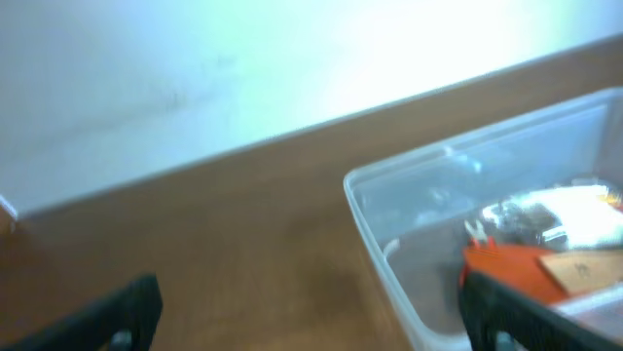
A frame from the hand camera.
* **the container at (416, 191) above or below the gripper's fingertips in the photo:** above
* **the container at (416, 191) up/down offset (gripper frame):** down 9.2 centimeters
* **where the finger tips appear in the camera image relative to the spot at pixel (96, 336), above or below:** above
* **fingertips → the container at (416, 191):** 27.0 centimeters
